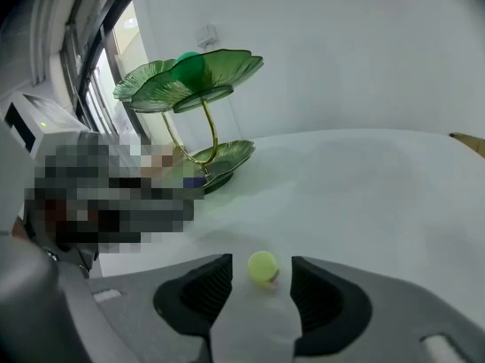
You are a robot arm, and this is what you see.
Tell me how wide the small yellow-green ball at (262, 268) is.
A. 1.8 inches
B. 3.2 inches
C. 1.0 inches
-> C
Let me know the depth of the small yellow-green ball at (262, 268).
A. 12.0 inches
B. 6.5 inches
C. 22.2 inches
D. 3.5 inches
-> D
